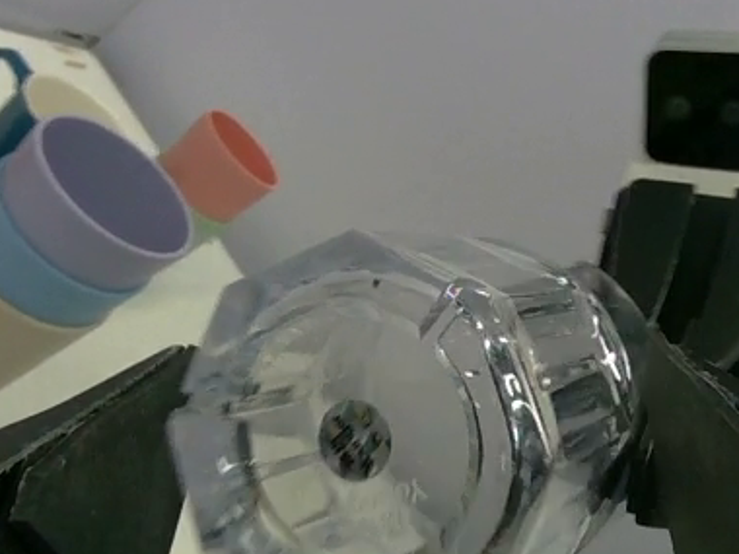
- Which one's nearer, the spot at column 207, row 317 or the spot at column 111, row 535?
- The spot at column 111, row 535
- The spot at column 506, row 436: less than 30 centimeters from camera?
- Yes
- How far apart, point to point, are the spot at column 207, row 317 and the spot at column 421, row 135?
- 28.0 centimeters
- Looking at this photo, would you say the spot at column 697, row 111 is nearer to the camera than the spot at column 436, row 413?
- No
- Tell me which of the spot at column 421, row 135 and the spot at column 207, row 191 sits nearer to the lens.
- The spot at column 207, row 191
